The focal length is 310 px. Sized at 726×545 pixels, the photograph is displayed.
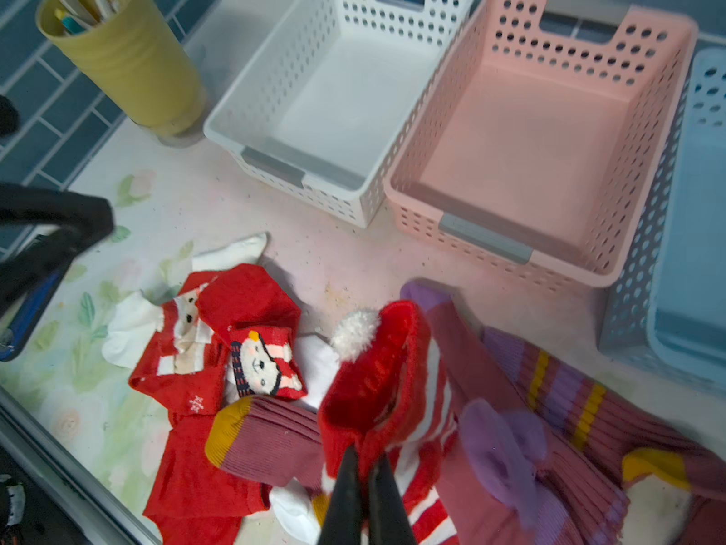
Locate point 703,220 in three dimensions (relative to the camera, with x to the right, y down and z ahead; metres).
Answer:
(0.359, -0.051, 0.332)

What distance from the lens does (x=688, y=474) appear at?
0.23 metres

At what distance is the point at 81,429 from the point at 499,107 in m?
0.61

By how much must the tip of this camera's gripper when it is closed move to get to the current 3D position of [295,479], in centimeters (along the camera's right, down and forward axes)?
(-6.3, 12.8, 18.7)

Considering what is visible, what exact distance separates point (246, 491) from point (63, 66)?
587 mm

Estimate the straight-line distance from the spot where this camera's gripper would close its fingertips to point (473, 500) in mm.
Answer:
174

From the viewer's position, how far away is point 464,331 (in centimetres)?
30.1

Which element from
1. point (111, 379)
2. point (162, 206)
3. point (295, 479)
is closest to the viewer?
point (295, 479)

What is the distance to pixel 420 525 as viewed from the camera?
24.3cm

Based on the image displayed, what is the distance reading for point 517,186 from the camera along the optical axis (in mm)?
366

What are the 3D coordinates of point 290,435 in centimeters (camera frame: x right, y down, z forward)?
(-6.6, 13.9, 27.3)

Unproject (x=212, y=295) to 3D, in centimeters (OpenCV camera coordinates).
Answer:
(-15.6, 2.2, 31.0)

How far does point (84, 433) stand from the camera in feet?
1.08

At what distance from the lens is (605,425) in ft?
0.91

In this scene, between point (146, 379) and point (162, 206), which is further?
point (162, 206)

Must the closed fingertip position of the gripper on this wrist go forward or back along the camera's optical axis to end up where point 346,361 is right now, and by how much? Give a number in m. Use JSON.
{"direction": "forward", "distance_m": 0.019}

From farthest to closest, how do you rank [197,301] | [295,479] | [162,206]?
1. [162,206]
2. [197,301]
3. [295,479]

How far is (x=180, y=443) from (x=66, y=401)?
0.18 m

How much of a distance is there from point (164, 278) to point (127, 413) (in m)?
0.15

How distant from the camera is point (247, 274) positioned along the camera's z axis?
0.33 metres

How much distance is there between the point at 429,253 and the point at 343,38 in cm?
35.0

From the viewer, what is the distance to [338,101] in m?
0.44

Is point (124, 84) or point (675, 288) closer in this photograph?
point (675, 288)

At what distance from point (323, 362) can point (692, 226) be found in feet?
1.35

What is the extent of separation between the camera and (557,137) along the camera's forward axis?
15.02 inches

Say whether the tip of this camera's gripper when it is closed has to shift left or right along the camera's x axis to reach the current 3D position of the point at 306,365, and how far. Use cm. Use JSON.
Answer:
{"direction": "left", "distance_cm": 5.7}

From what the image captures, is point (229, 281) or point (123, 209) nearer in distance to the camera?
point (229, 281)
